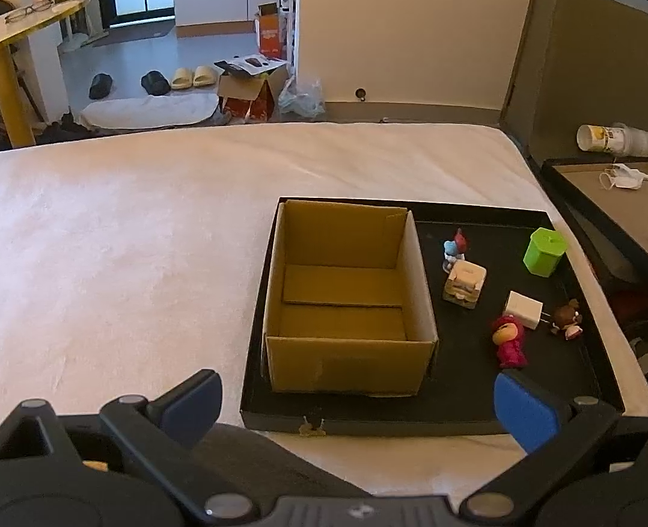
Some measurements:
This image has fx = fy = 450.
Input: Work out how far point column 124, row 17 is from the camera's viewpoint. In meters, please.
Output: 2.727
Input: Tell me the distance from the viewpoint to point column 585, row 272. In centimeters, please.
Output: 54.6
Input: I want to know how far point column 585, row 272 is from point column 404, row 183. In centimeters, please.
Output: 30.8
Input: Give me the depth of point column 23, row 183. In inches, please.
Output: 27.4
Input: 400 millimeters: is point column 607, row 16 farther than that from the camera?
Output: Yes.
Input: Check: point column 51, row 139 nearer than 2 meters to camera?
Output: Yes.
